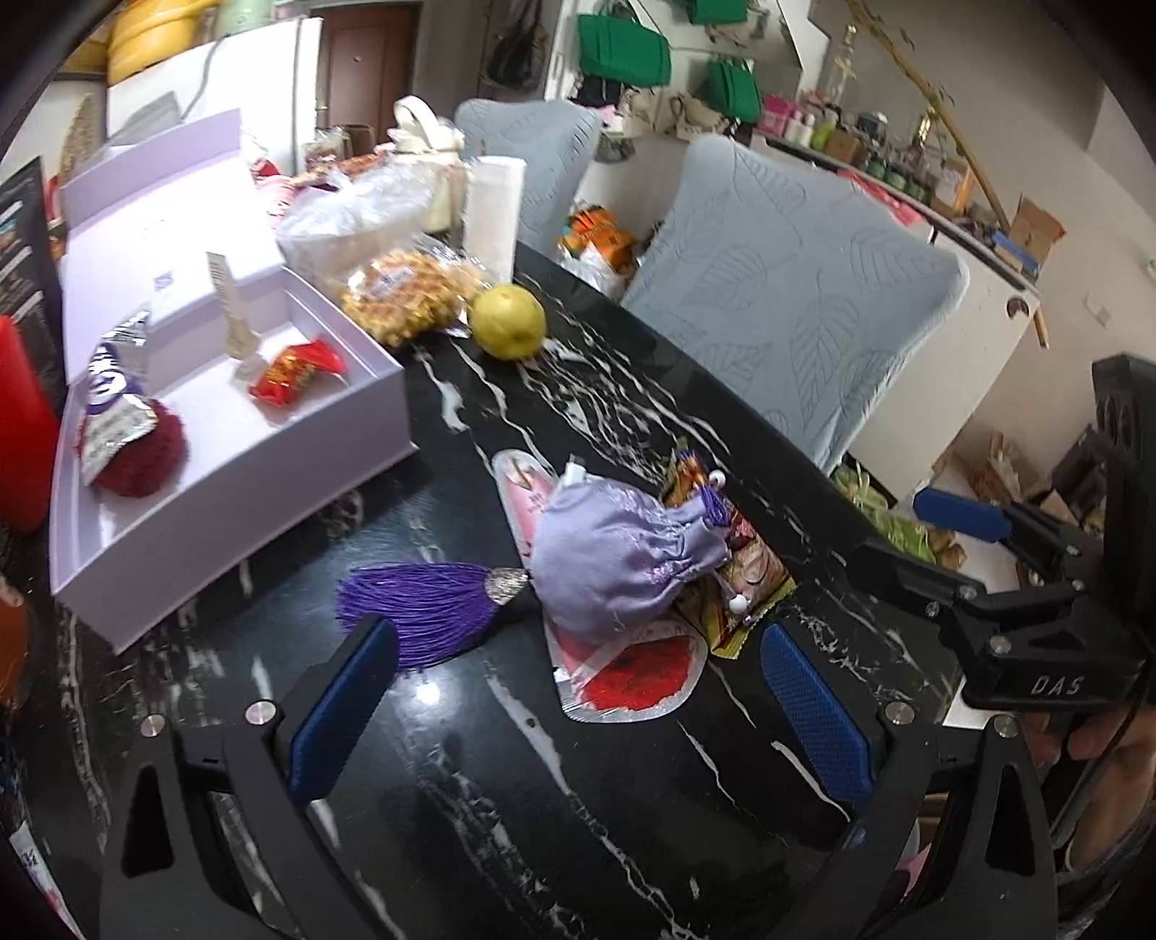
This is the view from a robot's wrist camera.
Q: If a radar at the camera scanned the scene, which of the purple tassel or the paper roll would give the longer echo delay?
A: The paper roll
Q: To shift a digital zoom from framing the red sachet near (297, 369) to framing the yellow pear, which horizontal direction must the view pan in the image, left or right?
A: Right
Q: Switching this landscape shot to portrait by rotating it 90 degrees to the left, is the yellow pear above or below the red sachet near (297, 369)?
A: Above
Q: If depth is the z coordinate along the optical axis, pointing away from the lens, is the depth of the paper roll lower than that of the purple tassel?
A: No
Q: Sorting the yellow pear and the lilac drawstring pouch by pixel row counted from the top, smallest first, which ends up first in the list: the yellow pear or the lilac drawstring pouch?
A: The yellow pear
